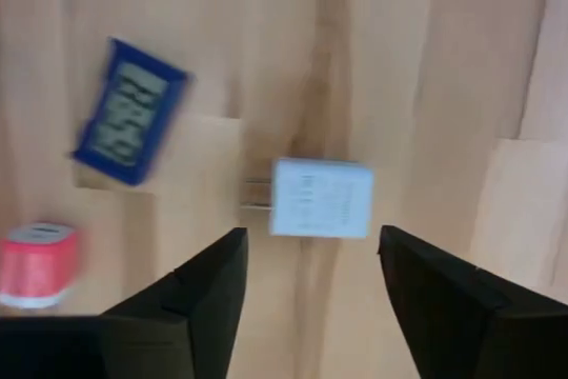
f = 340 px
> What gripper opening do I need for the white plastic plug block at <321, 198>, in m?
0.050 metres
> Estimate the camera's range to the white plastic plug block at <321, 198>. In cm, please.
17.0 centimetres
